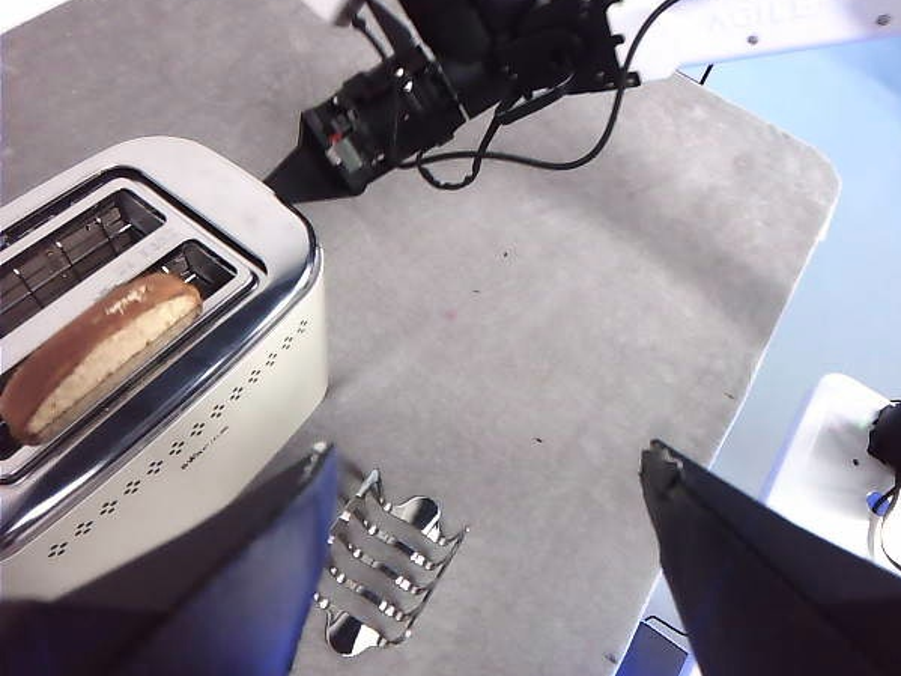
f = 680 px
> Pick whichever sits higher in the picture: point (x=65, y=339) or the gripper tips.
Point (x=65, y=339).
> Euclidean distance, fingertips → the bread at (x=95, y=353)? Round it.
About 25 cm.
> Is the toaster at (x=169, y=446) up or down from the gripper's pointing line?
Down.
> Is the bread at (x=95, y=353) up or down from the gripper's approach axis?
Down.
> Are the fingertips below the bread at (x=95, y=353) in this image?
Yes.
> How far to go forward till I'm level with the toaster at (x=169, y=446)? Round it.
About 19 cm.
